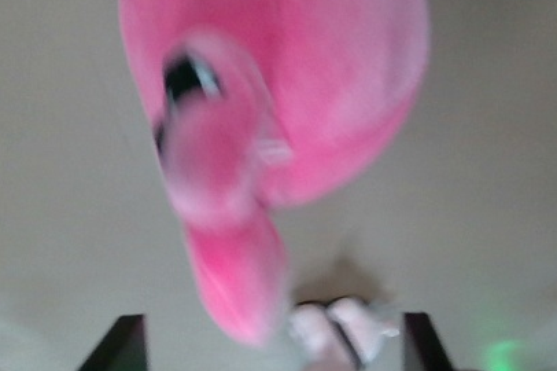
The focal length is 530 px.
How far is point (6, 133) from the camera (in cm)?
40.6
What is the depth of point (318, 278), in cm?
64.6
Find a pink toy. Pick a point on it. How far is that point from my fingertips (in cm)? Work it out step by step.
Where the fingertips would meet: pixel (274, 329), depth ≈ 16.4 cm
Pink toy: pixel (273, 13), depth ≈ 19.6 cm
Forward = object depth - fingertip depth = 19.6 - 16.4 = 3.2 cm
Right of the fingertips ≈ -0.2 cm
Down from the fingertips ≈ -10.5 cm
Total distance = √(forward² + right² + down²) = √(3.2² + (-0.2)² + (-10.5)²) = 11.0 cm
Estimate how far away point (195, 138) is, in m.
0.167
